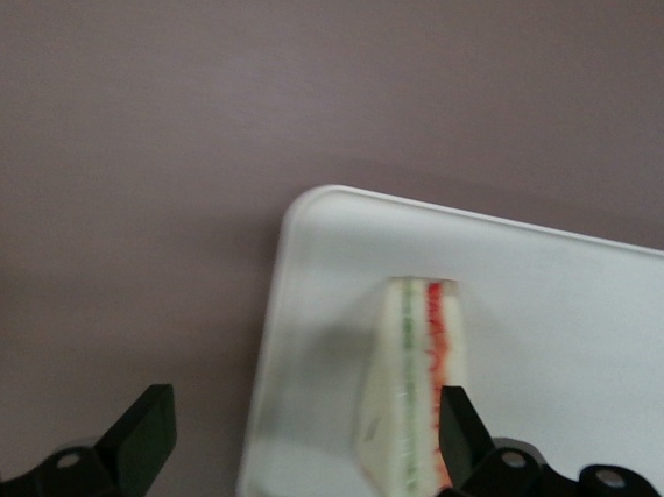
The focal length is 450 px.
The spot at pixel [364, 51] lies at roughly 29.4 cm from the camera.
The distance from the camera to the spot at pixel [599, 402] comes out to 34.6 cm.
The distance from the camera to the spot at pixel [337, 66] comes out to 29.5 cm.
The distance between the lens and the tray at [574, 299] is 33.0 cm.
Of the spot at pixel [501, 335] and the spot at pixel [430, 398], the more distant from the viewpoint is the spot at pixel [501, 335].
